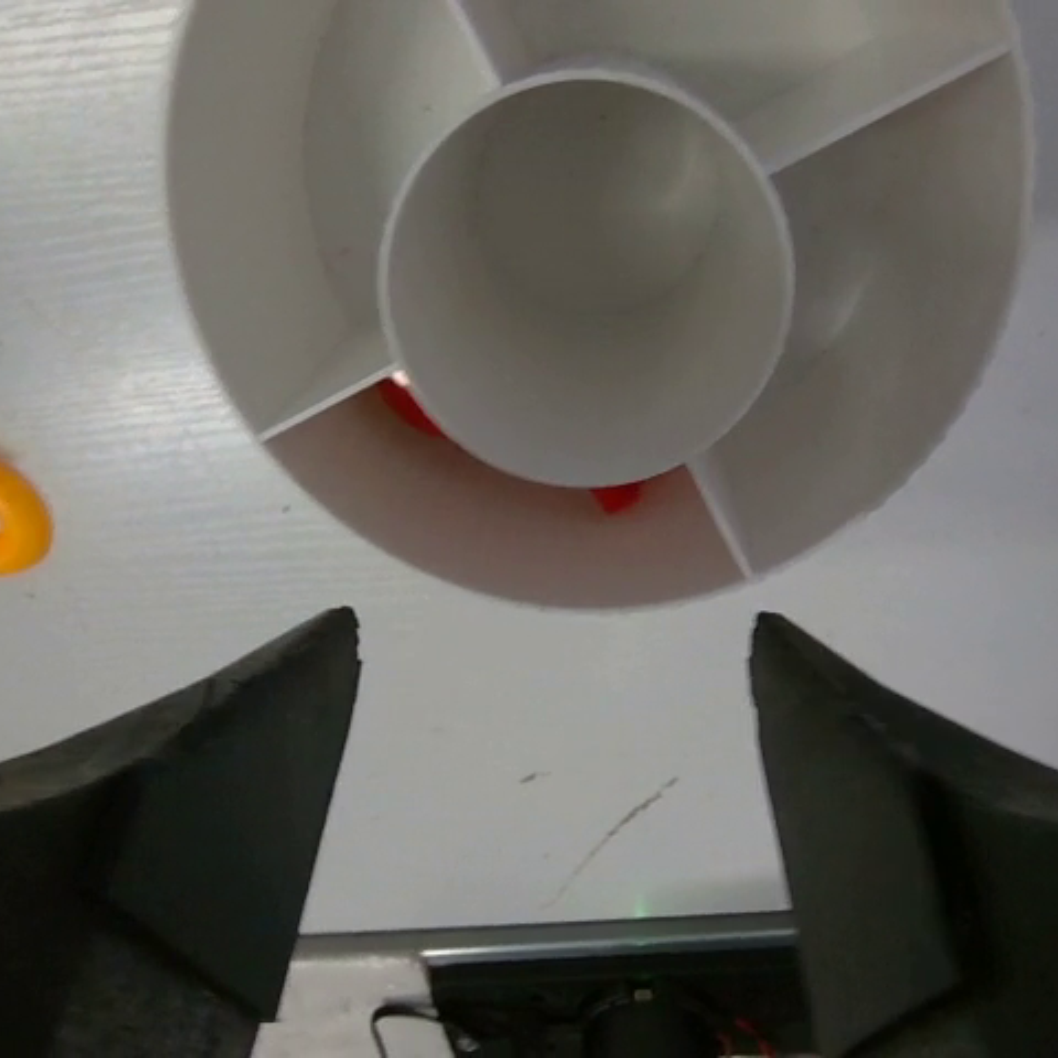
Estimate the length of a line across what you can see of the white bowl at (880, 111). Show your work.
Actual span ~ 14.7 cm
Edges: (190, 304), (1008, 304)
Span in pixels = 1008 - 190 = 818 px
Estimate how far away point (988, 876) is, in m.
0.06
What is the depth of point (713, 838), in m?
0.36
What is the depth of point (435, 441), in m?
0.21
